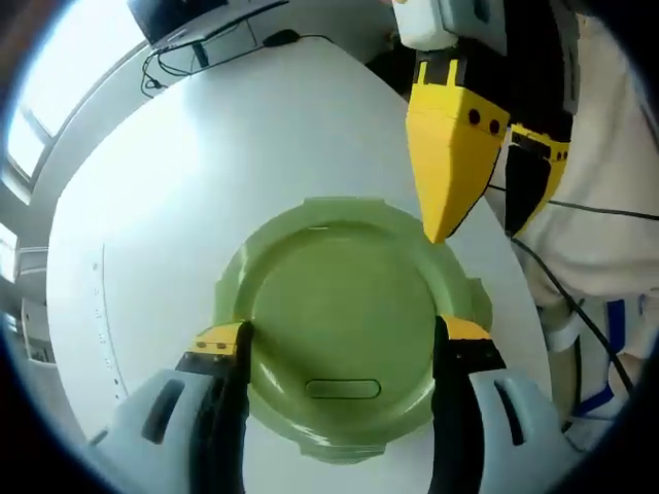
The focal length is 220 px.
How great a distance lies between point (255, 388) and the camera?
10.0 cm

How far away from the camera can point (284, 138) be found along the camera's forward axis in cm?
25.9

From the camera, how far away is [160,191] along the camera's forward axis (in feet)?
0.781

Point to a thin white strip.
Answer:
(99, 318)

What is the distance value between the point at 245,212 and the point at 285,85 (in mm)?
249

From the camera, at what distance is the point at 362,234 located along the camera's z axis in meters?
0.136

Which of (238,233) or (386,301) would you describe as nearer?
(386,301)

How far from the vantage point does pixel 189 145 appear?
0.872 ft

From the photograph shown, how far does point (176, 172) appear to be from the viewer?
0.248 m

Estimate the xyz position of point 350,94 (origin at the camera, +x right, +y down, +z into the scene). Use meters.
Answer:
(0.022, -0.223, 0.292)

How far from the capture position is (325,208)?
138 millimetres

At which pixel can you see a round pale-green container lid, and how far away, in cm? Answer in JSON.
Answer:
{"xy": [339, 293], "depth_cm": 12.5}

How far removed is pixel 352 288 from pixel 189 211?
0.735 feet

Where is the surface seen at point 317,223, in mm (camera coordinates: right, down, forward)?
(-12, -7, 135)

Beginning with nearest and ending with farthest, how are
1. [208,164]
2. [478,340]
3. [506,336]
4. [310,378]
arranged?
1. [478,340]
2. [310,378]
3. [506,336]
4. [208,164]

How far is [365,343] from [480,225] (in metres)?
0.194

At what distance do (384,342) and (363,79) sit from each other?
1.277 ft

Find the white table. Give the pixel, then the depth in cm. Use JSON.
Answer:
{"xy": [206, 175], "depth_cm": 24.3}

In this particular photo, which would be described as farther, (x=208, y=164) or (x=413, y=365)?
(x=208, y=164)

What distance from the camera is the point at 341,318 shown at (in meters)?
0.120
